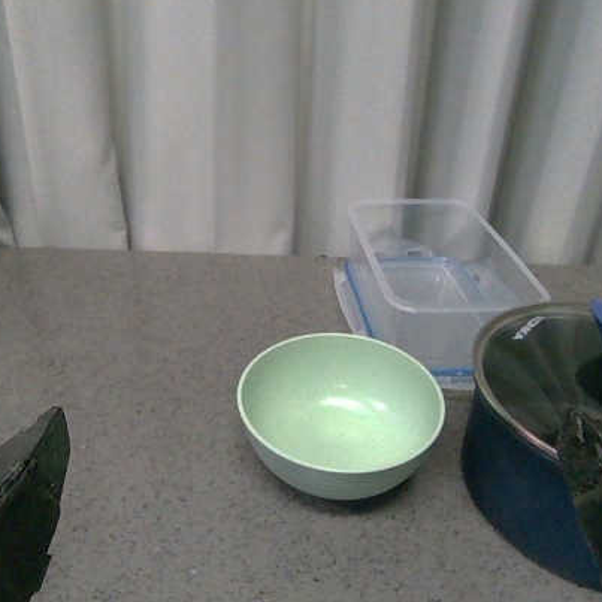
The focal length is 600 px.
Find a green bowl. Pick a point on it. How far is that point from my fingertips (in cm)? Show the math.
Where the fingertips would meet: pixel (299, 421), depth ≈ 10.0 cm
Green bowl: pixel (339, 408), depth ≈ 45.1 cm
Forward = object depth − fingertip depth = 45.1 − 10.0 = 35.1 cm
Right of the fingertips ≈ 5.8 cm
Down from the fingertips ≈ 6.9 cm
Distance = √(forward² + right² + down²) = √(35.1² + 5.8² + 6.9²) = 36.2 cm
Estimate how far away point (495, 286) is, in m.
0.60
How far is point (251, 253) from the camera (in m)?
0.70
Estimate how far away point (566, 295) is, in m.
0.64
